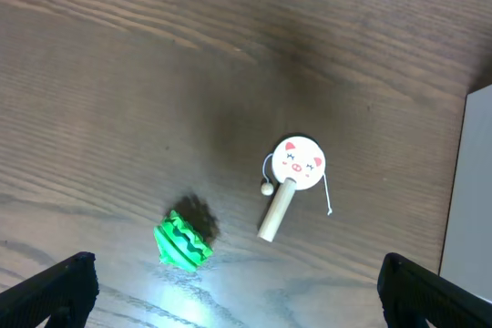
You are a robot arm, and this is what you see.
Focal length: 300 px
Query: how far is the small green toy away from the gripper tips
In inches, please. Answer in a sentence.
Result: The gap from the gripper tips to the small green toy is around 5.7 inches.
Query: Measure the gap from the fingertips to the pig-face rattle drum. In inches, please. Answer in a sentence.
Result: Measured at the fingertips, my distance to the pig-face rattle drum is 7.7 inches.
